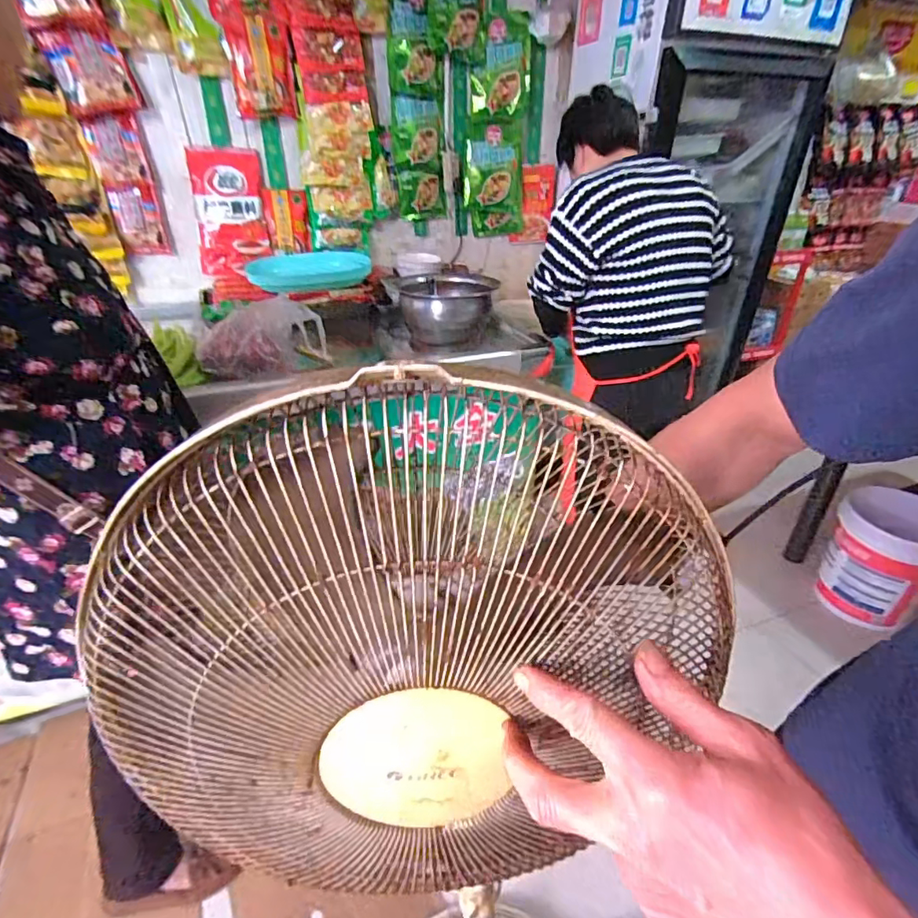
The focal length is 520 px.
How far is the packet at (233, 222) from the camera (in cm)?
157.1
